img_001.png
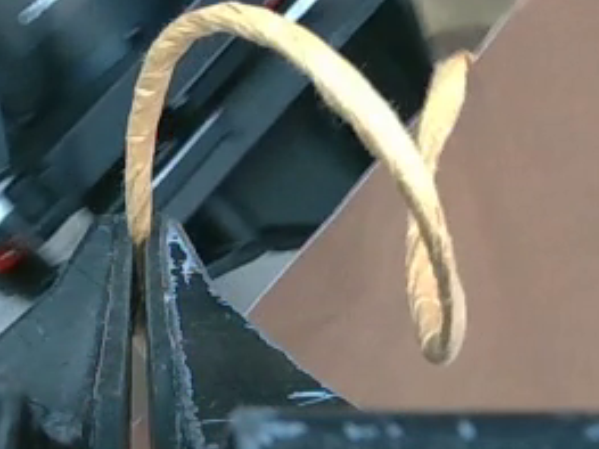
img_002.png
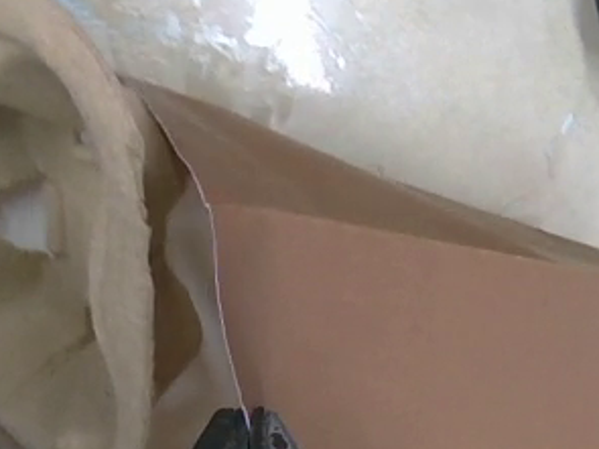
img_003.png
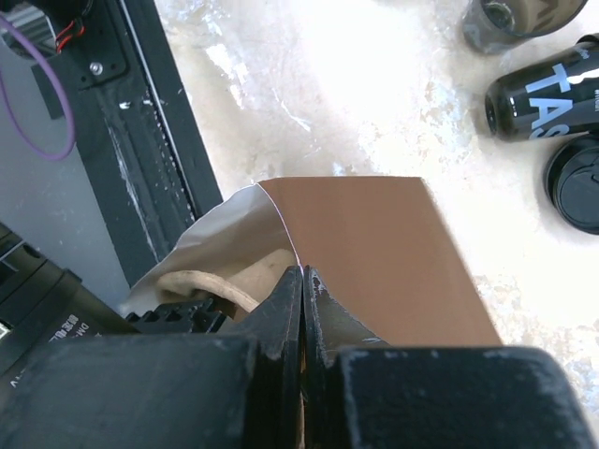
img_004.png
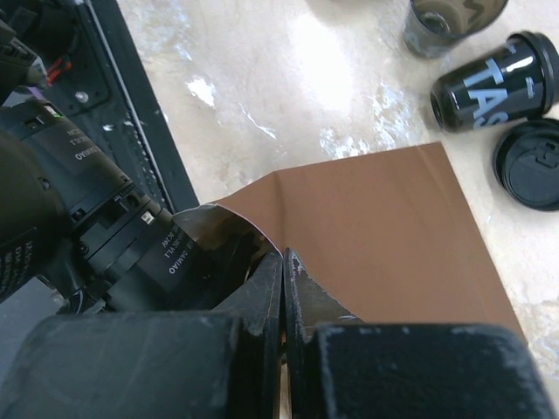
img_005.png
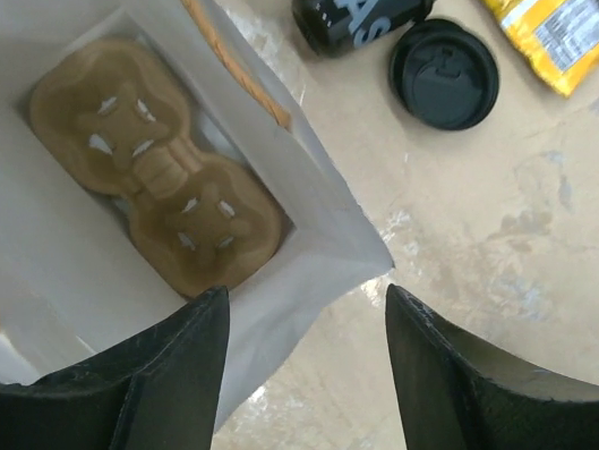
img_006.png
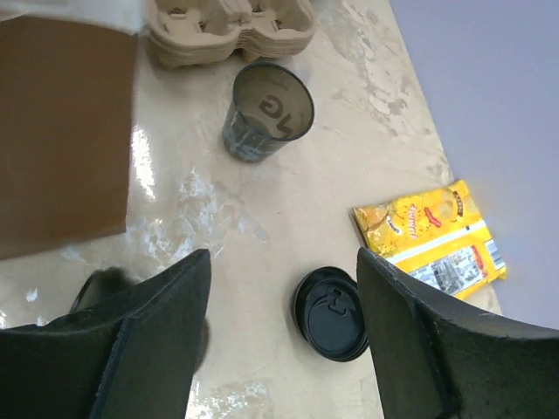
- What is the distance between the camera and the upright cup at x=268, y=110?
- 41.2 cm
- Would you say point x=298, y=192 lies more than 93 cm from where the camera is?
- no
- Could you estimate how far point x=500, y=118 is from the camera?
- 50.8 cm
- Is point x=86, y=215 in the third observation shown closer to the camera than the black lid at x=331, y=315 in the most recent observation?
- no
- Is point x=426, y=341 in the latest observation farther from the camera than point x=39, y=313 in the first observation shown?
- no
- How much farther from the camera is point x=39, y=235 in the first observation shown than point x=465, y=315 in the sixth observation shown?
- 7.7 cm
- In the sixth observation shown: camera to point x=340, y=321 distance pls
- 38.5 cm
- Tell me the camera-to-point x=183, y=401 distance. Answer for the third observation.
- 3.0 cm
